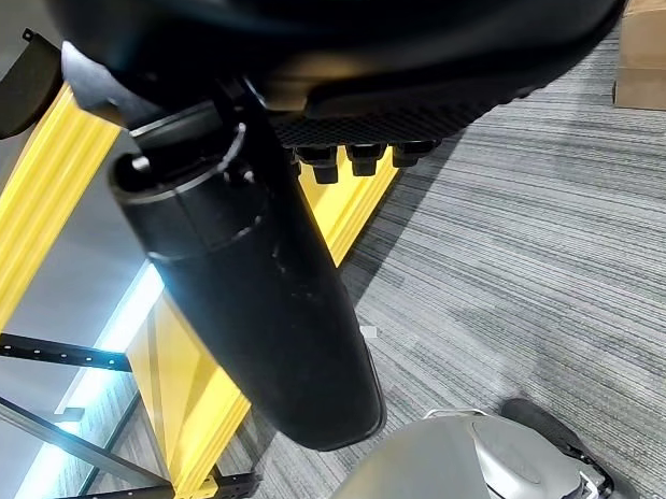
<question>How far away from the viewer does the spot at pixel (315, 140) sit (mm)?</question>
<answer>78 millimeters</answer>
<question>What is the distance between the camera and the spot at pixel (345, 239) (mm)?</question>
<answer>554 millimeters</answer>
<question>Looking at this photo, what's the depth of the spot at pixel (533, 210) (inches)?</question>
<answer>23.6 inches</answer>
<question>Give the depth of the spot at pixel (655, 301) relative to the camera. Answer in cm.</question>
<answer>46.0 centimeters</answer>
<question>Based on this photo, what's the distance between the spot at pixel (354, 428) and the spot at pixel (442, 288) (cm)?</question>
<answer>60.2 centimeters</answer>
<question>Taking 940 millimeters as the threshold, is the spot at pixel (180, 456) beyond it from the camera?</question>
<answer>No</answer>
